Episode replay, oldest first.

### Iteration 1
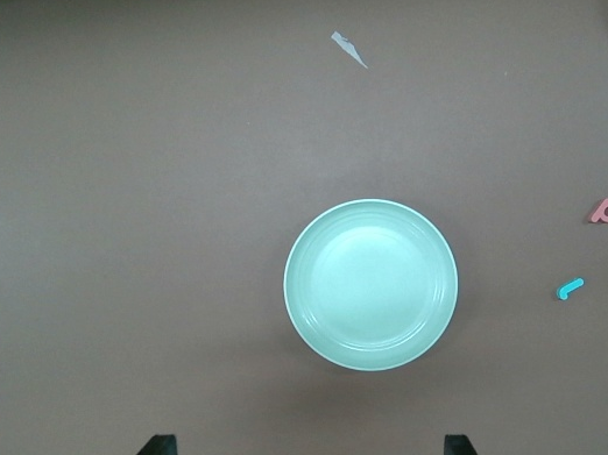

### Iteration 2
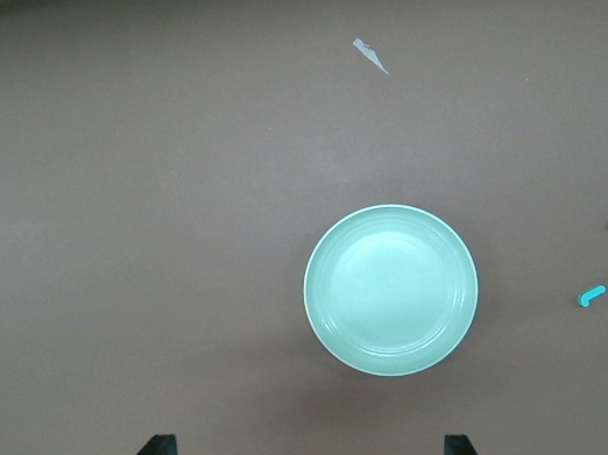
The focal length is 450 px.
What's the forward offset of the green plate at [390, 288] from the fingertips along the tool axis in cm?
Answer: approximately 37.1 centimetres
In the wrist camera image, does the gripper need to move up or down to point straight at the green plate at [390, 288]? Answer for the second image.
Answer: up
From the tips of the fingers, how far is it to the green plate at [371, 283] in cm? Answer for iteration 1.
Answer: approximately 37.5 centimetres
